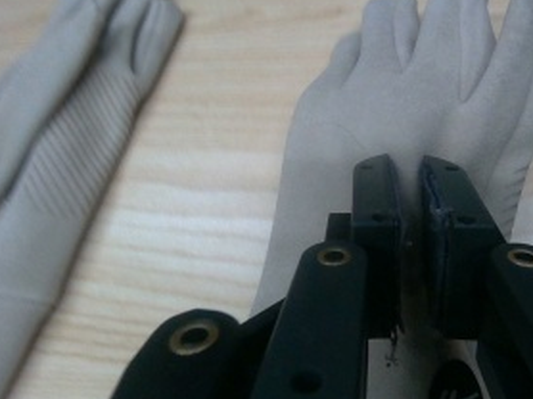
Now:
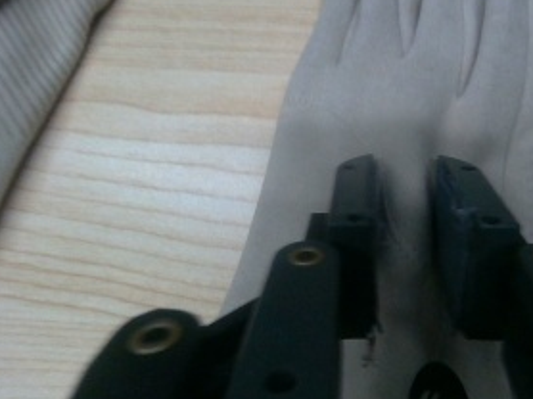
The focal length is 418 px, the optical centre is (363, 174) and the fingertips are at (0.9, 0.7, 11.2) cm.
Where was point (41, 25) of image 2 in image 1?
[95, 118]
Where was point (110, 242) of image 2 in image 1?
[158, 305]
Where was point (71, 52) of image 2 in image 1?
[119, 138]
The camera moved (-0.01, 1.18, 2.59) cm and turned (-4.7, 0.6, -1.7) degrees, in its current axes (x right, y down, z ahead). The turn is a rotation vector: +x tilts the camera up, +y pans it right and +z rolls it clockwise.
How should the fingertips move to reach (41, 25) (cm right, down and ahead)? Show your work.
Match in image 1: (95, 118)
Lens distortion: small
With the camera's turn undone = (95, 118) rotated by (4.7, -0.6, 1.7) degrees = (87, 74)
Shift in y = 74 - 25 = 49 px
Pixels from centre = 74 - 174 = -100 px
Depth = (focal length * move down - pixels from centre * move ahead) / shift = (418 * 1.18 - (-100) * 2.59) / 49 = (493.24 - (-259)) / 49 = 752.24 / 49 = 15.4 cm
Right of the camera = (x - centre x) * depth / focal length = (41 - 363) * 15.4 / 418 = -11.9 cm
Down from the camera = (y - centre y) * depth / focal length = (25 - 174) * 15.4 / 418 = -5.5 cm
From the fingertips = (right, down, depth) - fingertips = (-11.9, -5.5, 15.4) - (0.9, 0.7, 11.2) = (-12.8, -6.2, 4.2) cm
Between the fingers? no
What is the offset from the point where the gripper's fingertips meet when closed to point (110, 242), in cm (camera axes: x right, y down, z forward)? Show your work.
Match in image 1: (158, 305)
Lens distortion: small
With the camera's turn undone = (158, 305) rotated by (4.7, -0.6, 1.7) degrees = (154, 263)
Shift in x = 154 - 110 = 44 px
Pixels from centre = 154 - 363 = -209 px
Depth = (focal length * move right - pixels from centre * move ahead) / shift = (418 * (-0.01) - (-209) * 2.59) / 44 = (-4.18 - (-541.31)) / 44 = 537.13 / 44 = 12.2 cm
Right of the camera = (x - centre x) * depth / focal length = (110 - 363) * 12.2 / 418 = -7.4 cm
Down from the camera = (y - centre y) * depth / focal length = (242 - 174) * 12.2 / 418 = 2.0 cm
From the fingertips = (right, down, depth) - fingertips = (-7.4, 2.0, 12.2) - (0.9, 0.7, 11.2) = (-8.3, 1.3, 1.0) cm
Between the fingers? no
